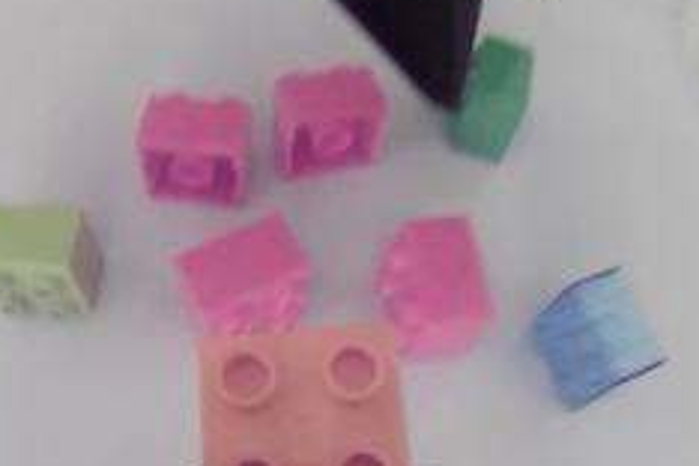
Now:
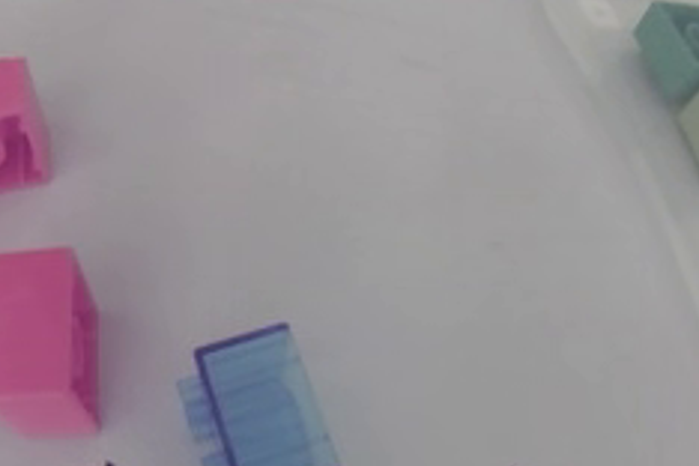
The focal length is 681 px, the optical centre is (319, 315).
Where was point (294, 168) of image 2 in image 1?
[552, 159]
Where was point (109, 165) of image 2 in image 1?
[417, 153]
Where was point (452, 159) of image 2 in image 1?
[650, 154]
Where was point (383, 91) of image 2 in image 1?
[595, 100]
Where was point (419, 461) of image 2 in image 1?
[667, 366]
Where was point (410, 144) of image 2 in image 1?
[622, 142]
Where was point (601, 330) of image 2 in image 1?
out of view
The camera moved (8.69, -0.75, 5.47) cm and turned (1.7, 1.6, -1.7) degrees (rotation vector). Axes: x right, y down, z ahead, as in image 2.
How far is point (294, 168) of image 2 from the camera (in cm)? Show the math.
Match in image 1: (552, 159)
Lens distortion: too large to triangulate
Depth by eye: about 18.3 cm
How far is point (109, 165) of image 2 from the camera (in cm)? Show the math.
Match in image 1: (417, 153)
Lens distortion: too large to triangulate
Depth by eye: about 17.7 cm
